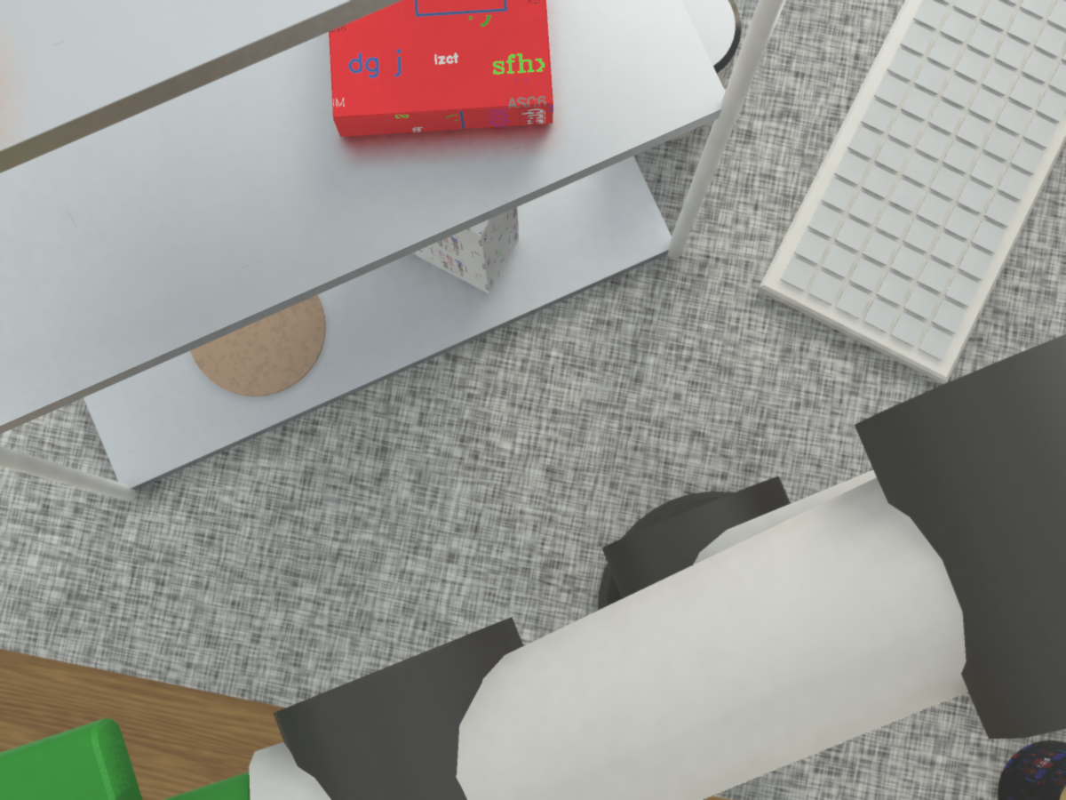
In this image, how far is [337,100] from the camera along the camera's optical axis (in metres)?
0.706

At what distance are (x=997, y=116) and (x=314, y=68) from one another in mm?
491

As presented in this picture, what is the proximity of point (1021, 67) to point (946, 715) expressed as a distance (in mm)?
409

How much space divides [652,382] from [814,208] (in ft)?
0.489

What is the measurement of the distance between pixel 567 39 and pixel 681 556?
283mm

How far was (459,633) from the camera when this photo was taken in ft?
3.294

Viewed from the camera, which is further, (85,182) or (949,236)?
(949,236)

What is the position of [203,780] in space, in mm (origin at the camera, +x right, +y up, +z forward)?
(-335, -387, 1662)

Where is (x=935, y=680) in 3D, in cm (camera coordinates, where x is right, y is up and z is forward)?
(13.9, -9.6, 56.2)

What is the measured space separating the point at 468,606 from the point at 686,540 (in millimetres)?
195

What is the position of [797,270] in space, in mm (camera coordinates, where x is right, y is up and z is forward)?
(164, 80, 1016)

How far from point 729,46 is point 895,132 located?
0.158 meters

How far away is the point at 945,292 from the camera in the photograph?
1.017 meters

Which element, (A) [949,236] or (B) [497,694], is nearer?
(B) [497,694]

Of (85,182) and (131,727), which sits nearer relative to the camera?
(85,182)

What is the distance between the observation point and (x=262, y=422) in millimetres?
1006

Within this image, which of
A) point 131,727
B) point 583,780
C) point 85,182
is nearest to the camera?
point 583,780

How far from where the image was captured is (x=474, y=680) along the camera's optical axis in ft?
2.118

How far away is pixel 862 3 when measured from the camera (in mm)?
1056

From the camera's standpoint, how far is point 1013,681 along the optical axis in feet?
1.749

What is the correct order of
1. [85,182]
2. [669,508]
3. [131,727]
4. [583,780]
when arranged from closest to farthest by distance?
1. [583,780]
2. [85,182]
3. [669,508]
4. [131,727]

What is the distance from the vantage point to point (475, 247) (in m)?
0.895

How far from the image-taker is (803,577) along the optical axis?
1.878 feet
